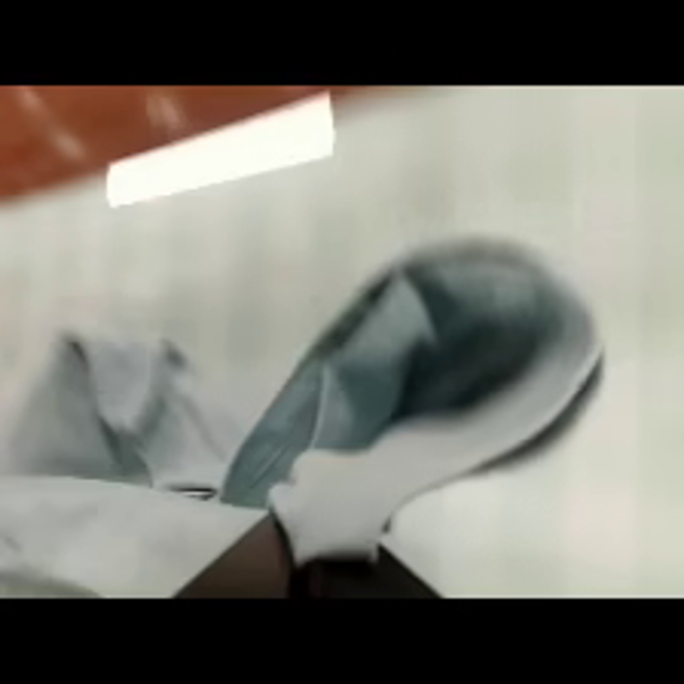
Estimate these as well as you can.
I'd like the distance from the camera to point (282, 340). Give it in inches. Close to 21.4 inches.
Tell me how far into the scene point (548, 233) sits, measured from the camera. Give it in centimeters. I'd say 43.6 centimeters.
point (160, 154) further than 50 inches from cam no
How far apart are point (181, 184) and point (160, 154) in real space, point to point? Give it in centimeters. Best guess: 4.8 centimeters.
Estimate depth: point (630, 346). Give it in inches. Roughly 16.2 inches from the viewpoint.
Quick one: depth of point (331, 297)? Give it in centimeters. I'd say 52.2 centimeters.
